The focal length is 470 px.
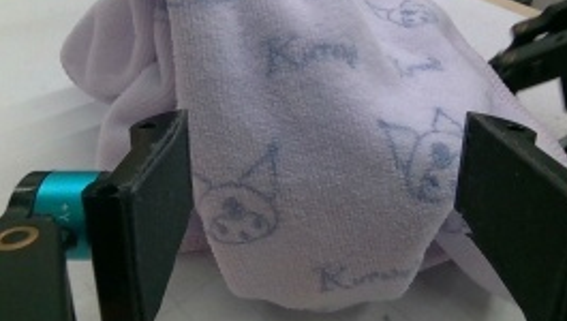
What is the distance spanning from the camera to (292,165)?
0.373 ft

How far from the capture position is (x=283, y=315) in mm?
165

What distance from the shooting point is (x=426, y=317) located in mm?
174

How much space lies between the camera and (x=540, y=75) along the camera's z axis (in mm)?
211

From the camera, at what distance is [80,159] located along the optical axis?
0.684ft

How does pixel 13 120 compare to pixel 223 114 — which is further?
pixel 13 120

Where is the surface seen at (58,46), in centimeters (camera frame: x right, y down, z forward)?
(-13.8, -7.0, 27.8)

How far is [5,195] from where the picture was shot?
18.7cm

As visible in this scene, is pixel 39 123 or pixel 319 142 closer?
pixel 319 142

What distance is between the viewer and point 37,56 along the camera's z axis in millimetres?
266

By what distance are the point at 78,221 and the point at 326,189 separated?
58 mm

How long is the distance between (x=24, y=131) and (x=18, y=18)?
0.416 ft

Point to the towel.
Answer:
(309,80)

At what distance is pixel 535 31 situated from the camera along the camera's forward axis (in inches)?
8.80

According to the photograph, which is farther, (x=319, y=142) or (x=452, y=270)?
(x=452, y=270)

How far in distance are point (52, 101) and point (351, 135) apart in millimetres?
184

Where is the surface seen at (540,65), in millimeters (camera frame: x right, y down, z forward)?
(117, -43, 208)

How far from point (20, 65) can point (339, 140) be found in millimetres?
222
